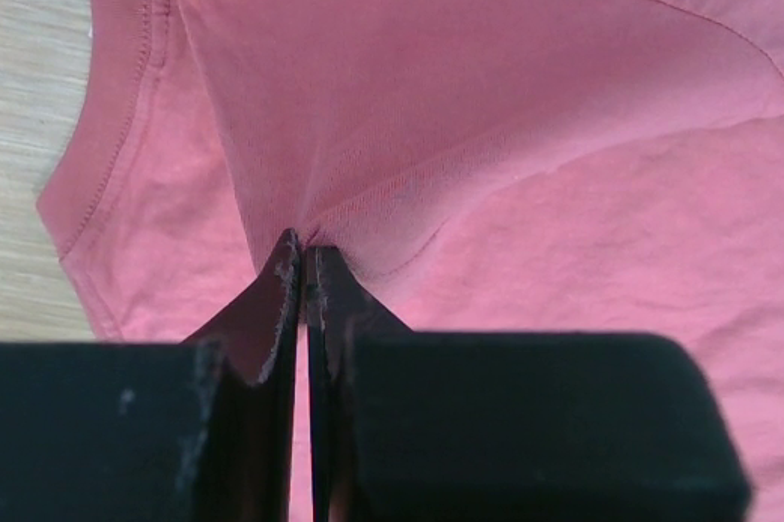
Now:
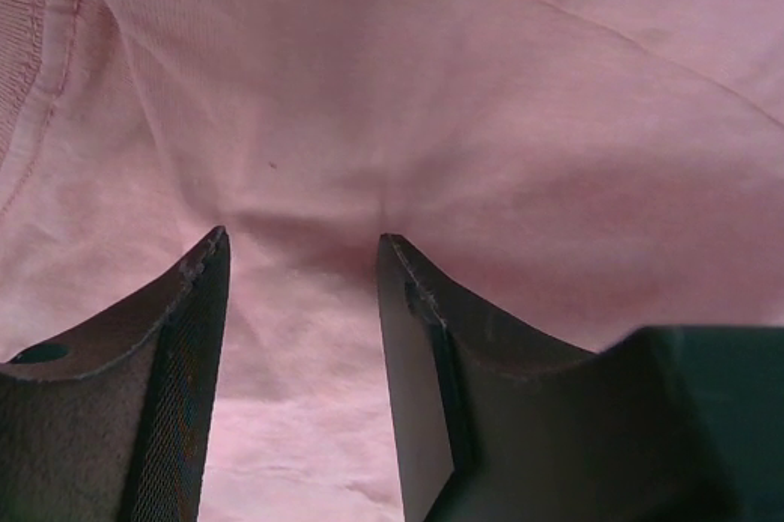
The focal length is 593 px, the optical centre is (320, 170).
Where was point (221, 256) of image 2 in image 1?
on the gripper
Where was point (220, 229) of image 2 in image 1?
on the gripper
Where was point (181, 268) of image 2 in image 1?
on the gripper
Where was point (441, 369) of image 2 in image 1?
on the gripper
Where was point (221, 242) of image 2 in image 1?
on the gripper
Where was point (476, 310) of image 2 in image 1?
on the gripper
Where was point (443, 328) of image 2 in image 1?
on the gripper
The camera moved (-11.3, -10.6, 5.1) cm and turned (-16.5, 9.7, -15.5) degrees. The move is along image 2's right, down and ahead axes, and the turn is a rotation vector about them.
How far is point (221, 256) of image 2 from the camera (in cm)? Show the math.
In image 1: it moves with the camera, so can't triangulate
Depth by eye ≈ 13.0 cm
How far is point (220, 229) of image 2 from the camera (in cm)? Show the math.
In image 1: it moves with the camera, so can't triangulate
Depth by eye ≈ 14.9 cm
